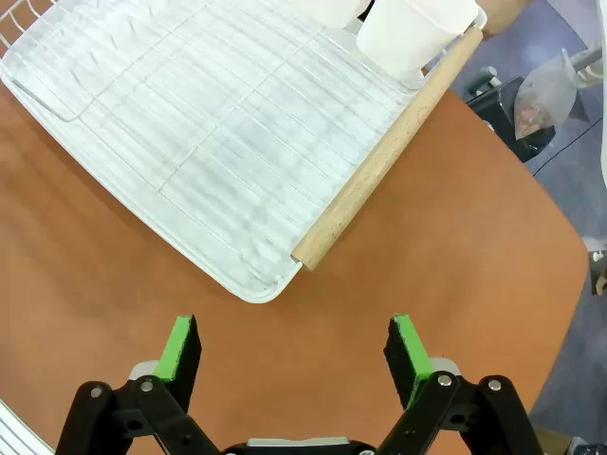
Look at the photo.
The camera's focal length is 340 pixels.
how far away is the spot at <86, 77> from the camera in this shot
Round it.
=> 0.29 metres, roughly.
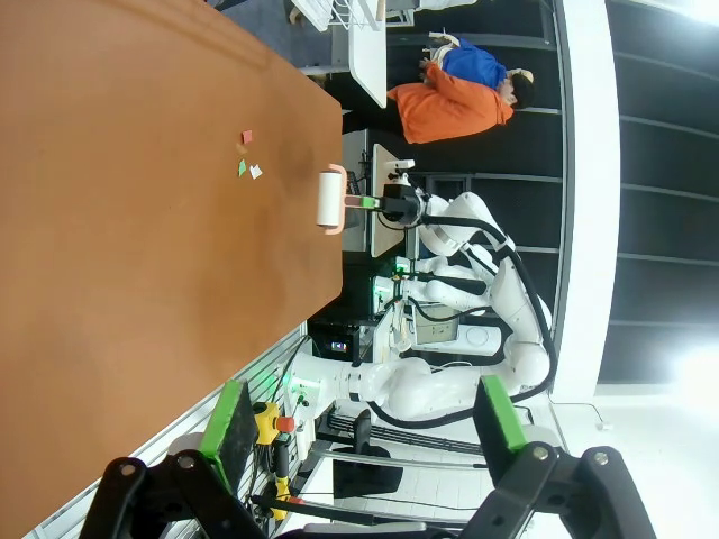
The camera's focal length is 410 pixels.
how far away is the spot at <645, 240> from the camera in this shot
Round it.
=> 2.92 metres, roughly.
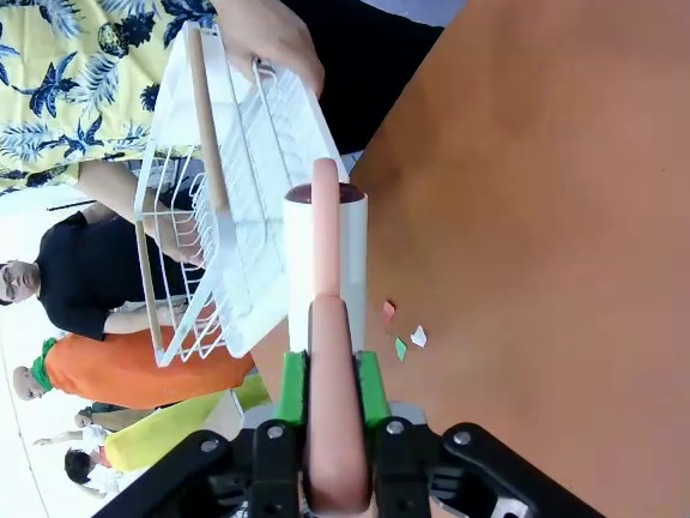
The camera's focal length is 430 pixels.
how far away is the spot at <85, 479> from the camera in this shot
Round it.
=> 2.41 metres, roughly.
